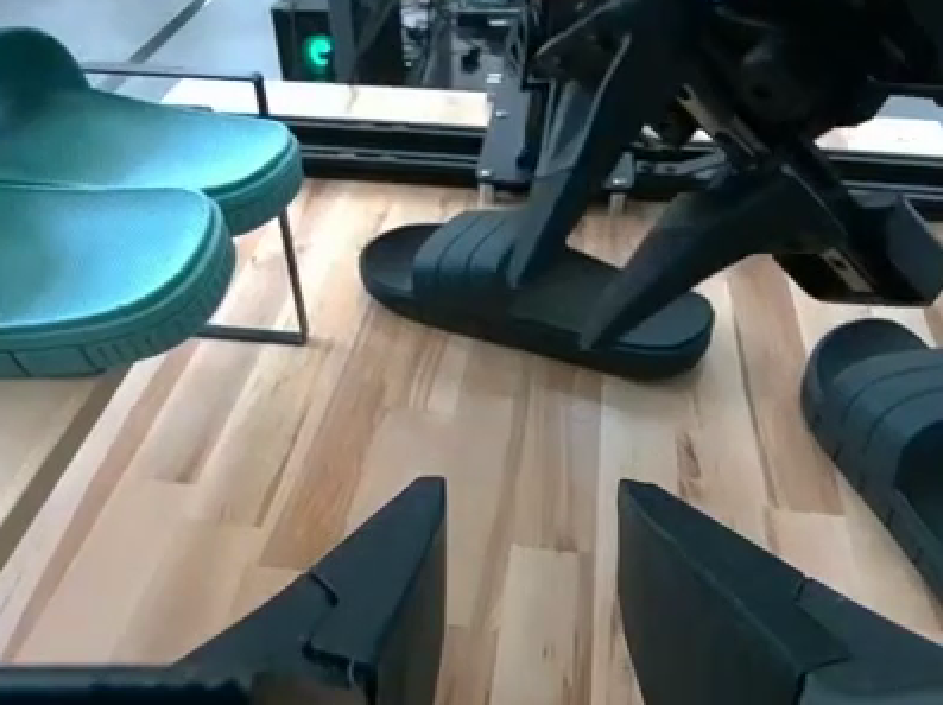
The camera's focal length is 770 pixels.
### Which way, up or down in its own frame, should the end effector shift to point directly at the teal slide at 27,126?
up

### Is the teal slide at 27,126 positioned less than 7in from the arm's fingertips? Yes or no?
no

